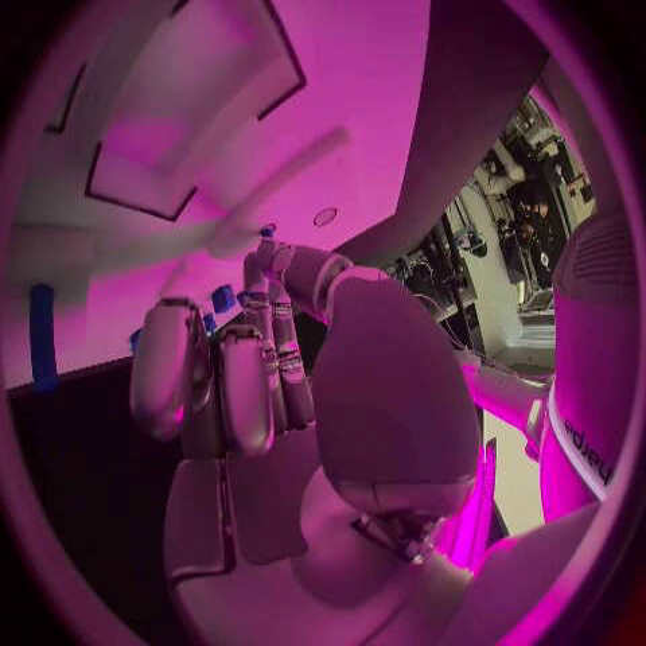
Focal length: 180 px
From the lens, pixel (308, 206) is about 5 in away.
From the lens, pixel (271, 147) is about 3 in away.
From the lens, pixel (349, 242) is about 10 in away.
From the lens, pixel (409, 265) is about 45 in away.
From the lens, pixel (244, 206) is about 4 in away.
